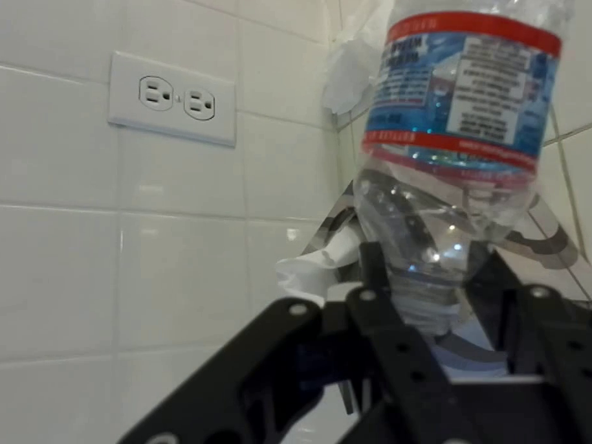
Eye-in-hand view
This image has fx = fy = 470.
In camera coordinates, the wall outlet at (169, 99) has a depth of 16.7 inches.
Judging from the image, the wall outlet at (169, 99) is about 4.3 inches long.
